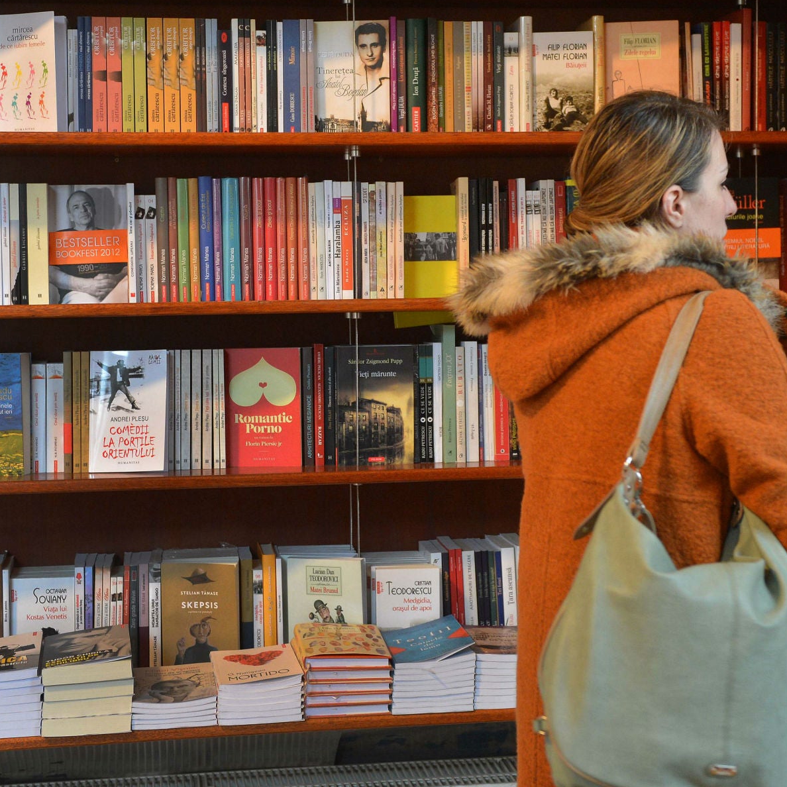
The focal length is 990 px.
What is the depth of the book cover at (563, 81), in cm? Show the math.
Edge pixels: (563, 32), (565, 130)
Physical span ≈ 23.3 cm
Apparent span = √((565 - 563)² + (130 - 32)²) = 98 px
Distance from the camera = focal length × physical span / apparent span = 990 × 23.3 / 98 = 235.4 cm
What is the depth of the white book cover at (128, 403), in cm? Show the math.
Edge pixels: (129, 351), (127, 472)
Physical span ≈ 27.8 cm
Apparent span = √((129 - 127)² + (472 - 351)²) = 121 px
Distance from the camera = focal length × physical span / apparent span = 990 × 27.8 / 121 = 227.5 cm
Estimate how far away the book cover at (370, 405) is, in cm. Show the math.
Edge pixels: (375, 345), (375, 465)
Physical span ≈ 28.0 cm
Apparent span = 465 - 345 = 120 px
Distance from the camera = focal length × physical span / apparent span = 990 × 28.0 / 120 = 231.0 cm
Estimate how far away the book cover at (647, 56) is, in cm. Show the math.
Edge pixels: (612, 22), (612, 99)
Physical span ≈ 18.3 cm
Apparent span = 99 - 22 = 77 px
Distance from the camera = focal length × physical span / apparent span = 990 × 18.3 / 77 = 235.3 cm
